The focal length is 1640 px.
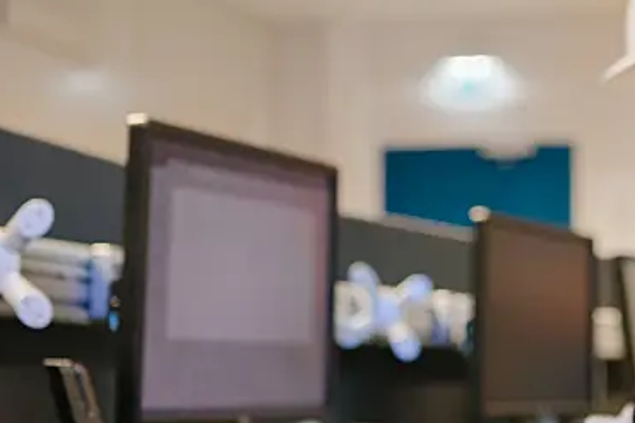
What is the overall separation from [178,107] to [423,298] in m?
4.67

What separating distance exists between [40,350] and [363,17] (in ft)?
21.4

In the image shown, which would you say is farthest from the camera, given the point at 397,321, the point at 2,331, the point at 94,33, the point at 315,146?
the point at 315,146

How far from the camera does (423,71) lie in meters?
8.63

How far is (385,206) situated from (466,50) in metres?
0.93

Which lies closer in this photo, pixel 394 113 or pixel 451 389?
pixel 451 389

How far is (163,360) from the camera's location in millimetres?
2010

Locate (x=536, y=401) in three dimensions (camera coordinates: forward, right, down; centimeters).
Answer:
(335, 45, 39)

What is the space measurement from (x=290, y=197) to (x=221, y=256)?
24 cm

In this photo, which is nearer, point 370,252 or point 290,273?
point 290,273

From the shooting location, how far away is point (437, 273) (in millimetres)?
3851

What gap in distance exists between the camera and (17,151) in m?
2.18

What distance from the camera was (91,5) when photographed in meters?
7.18

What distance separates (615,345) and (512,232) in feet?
4.86

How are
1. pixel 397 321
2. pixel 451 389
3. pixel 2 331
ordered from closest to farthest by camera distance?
pixel 2 331
pixel 397 321
pixel 451 389

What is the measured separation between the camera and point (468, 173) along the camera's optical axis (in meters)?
8.66

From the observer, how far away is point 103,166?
243 cm

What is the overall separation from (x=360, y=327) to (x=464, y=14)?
18.8 feet

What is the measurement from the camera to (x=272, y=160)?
229 cm

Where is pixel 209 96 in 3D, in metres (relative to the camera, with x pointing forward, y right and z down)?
(8.13, -0.53, -0.57)

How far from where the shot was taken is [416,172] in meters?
8.73

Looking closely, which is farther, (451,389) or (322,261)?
(451,389)

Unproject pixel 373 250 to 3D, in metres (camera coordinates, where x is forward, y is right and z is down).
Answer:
(3.49, 0.12, 0.08)
